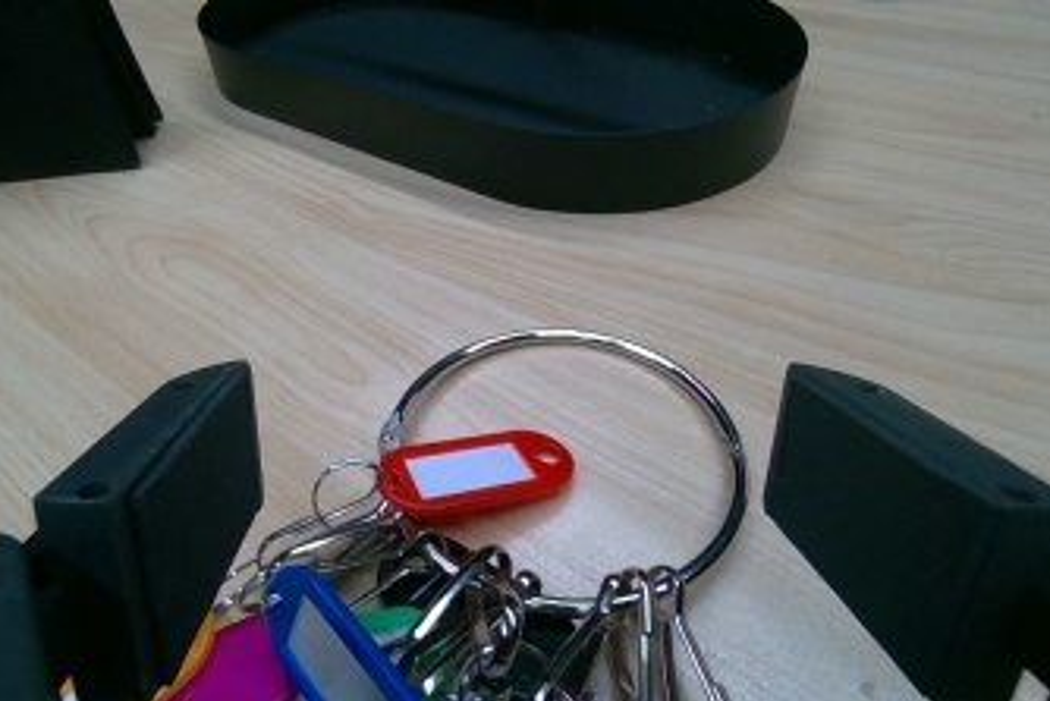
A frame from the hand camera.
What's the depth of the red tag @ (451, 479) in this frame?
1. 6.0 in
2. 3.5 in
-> 1.
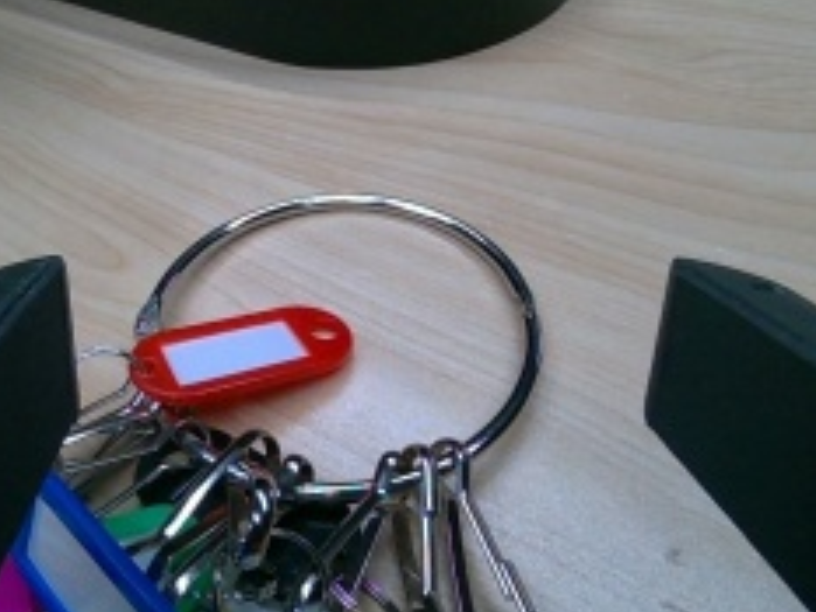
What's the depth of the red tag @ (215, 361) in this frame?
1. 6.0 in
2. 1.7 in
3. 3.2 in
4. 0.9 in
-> 1.
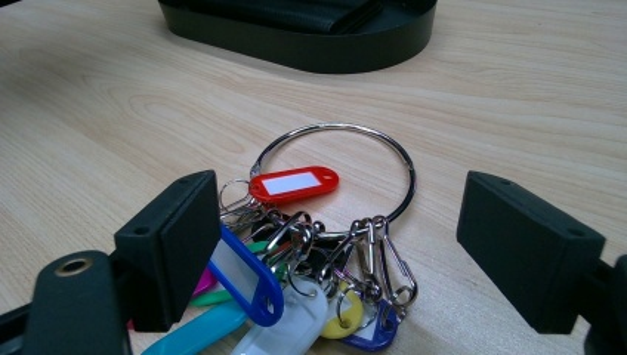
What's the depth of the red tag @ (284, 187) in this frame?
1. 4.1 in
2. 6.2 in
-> 2.
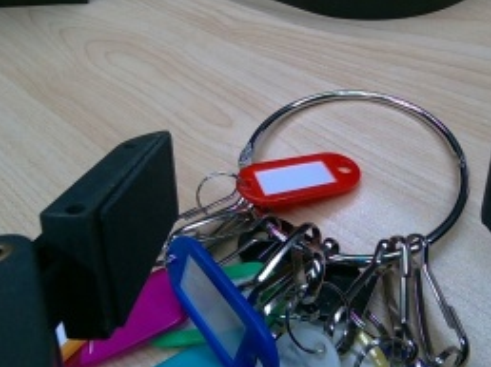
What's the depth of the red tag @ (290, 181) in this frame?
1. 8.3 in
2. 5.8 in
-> 2.
